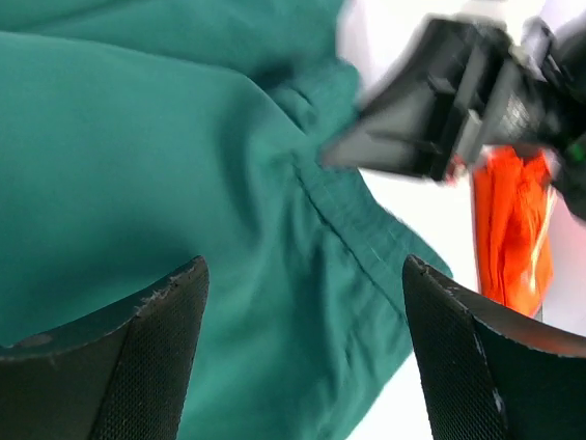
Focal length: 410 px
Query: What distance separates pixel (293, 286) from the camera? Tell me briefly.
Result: Estimated at 8.6 inches.
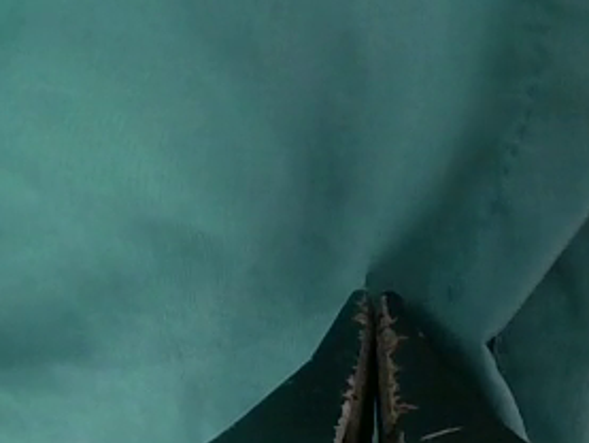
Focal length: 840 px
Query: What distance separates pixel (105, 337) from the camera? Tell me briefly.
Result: Estimated at 7.4 inches.
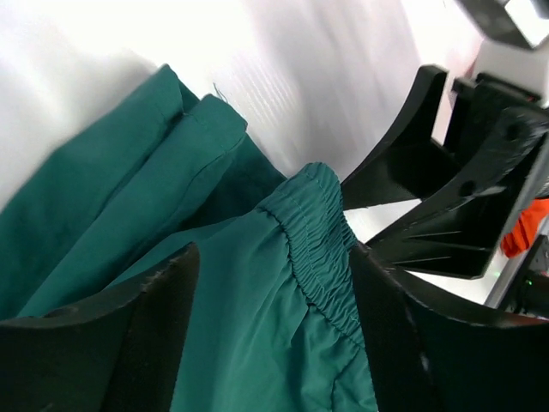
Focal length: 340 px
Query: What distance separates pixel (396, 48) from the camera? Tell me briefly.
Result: Estimated at 12.2 inches.
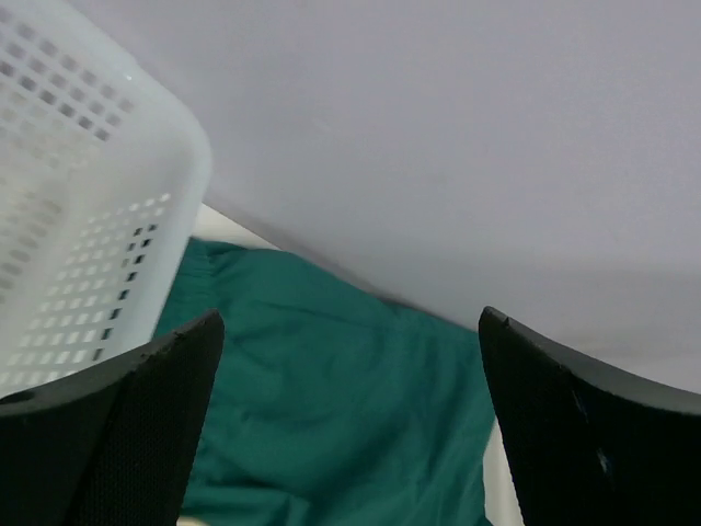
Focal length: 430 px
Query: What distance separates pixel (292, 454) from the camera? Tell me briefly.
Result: Estimated at 13.8 inches.
